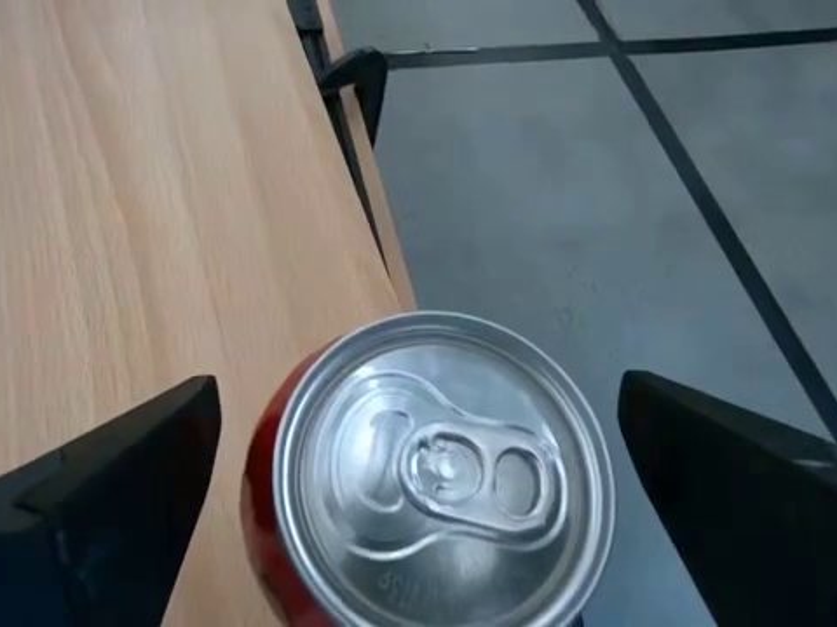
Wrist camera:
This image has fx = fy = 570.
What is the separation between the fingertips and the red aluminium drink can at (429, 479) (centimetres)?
2.0 centimetres.
